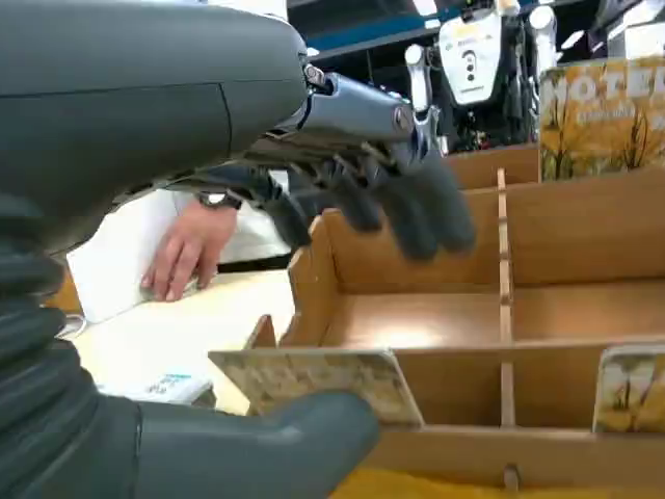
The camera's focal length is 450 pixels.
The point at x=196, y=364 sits 42cm from the camera.
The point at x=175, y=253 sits 62cm from the camera.
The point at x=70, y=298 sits 58cm from the camera.
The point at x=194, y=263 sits 63cm from the camera.
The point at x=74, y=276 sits 54cm from the camera.
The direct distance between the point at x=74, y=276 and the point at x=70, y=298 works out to 6cm.
